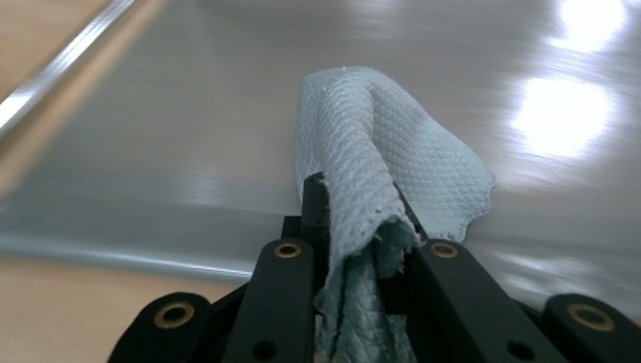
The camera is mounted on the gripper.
Prompt: Where along the depth axis is the spot at (x=115, y=164), counting from the camera?
Response: 14.4 cm.

Prompt: The spot at (x=505, y=260) — depth?
Response: Looks like 9.8 cm.

Prompt: Could you figure out which of the spot at (x=132, y=279) and the spot at (x=236, y=156) is farther away?
Response: The spot at (x=236, y=156) is further.

